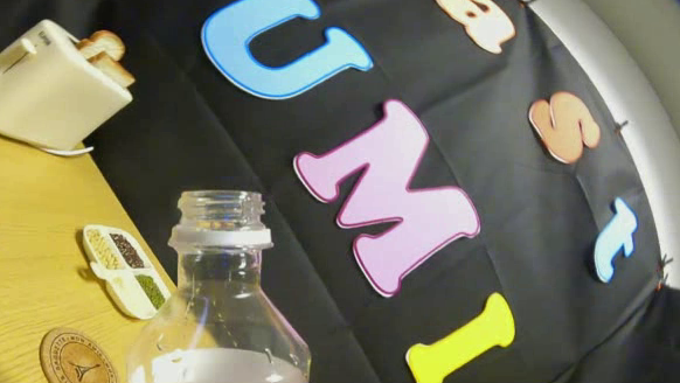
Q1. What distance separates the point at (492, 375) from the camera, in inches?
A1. 30.9 inches

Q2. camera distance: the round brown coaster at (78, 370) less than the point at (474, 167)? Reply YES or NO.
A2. YES

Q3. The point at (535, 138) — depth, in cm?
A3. 88.7 centimetres

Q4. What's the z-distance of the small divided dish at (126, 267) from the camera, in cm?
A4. 40.0 centimetres

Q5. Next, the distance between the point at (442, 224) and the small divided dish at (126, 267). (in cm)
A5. 60.6 centimetres

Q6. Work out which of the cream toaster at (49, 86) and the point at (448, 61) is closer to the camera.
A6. the cream toaster at (49, 86)

